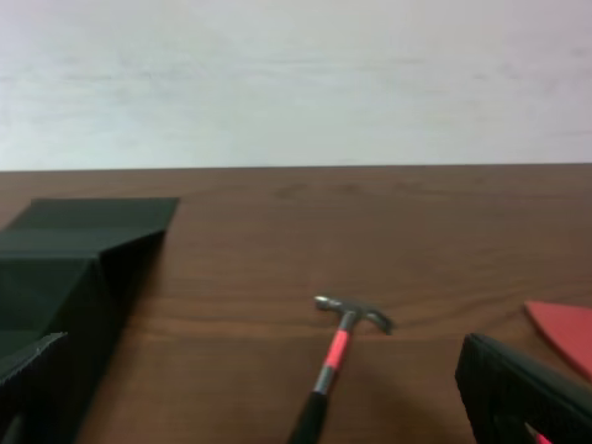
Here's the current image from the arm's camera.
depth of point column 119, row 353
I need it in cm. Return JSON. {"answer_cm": 30.3}
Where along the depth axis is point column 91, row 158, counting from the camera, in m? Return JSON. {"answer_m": 0.576}
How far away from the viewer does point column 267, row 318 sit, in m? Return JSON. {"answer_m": 0.341}
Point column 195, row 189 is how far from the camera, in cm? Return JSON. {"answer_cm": 54.8}
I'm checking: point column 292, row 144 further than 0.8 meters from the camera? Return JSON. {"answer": false}
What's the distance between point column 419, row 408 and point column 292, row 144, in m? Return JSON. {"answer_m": 0.396}
